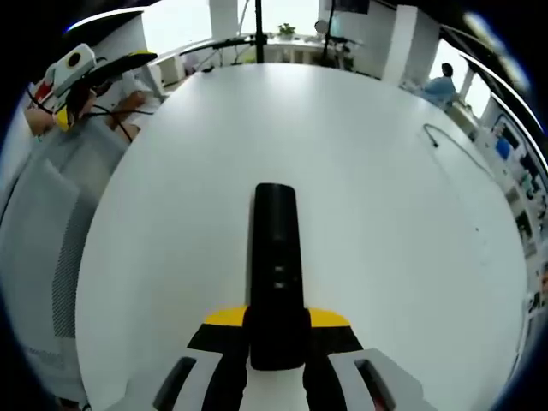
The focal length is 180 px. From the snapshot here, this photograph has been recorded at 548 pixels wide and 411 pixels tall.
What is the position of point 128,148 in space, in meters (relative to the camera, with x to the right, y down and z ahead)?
(-0.265, -0.131, 0.229)

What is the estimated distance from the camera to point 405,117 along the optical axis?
311 millimetres

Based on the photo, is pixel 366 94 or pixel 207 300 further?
pixel 366 94

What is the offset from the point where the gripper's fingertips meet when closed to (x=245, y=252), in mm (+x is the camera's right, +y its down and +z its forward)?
(-36, -29, 20)

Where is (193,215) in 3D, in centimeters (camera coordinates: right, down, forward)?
(-8.0, -0.5, 16.4)

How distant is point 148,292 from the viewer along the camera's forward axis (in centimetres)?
12.5

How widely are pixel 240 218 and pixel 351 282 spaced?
0.113 m

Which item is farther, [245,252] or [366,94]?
[366,94]

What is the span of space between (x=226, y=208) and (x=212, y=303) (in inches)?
3.46

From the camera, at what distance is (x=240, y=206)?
17.0 cm

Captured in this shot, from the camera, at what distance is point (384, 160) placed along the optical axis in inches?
8.39

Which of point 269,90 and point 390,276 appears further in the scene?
point 269,90

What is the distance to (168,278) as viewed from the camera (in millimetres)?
133

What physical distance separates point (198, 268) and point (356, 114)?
357 mm

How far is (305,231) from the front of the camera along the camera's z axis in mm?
158

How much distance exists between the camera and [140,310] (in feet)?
0.378

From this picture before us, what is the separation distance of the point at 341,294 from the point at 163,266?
0.508 feet

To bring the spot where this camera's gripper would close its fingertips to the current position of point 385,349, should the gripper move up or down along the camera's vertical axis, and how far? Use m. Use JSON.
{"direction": "down", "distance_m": 0.055}

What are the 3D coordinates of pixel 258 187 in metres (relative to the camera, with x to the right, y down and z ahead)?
(-0.016, -0.032, 0.169)

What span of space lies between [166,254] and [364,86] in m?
0.636

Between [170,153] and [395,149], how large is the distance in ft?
1.124

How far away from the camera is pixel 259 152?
20.7 centimetres

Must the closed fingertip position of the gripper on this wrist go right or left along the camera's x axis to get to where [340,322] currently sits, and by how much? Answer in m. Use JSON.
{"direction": "right", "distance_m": 0.024}

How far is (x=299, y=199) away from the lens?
0.175 meters

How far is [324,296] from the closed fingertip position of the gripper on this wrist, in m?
0.028

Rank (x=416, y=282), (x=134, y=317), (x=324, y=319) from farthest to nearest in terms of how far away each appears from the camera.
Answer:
1. (x=416, y=282)
2. (x=134, y=317)
3. (x=324, y=319)

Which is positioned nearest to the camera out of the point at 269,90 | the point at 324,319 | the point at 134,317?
the point at 324,319
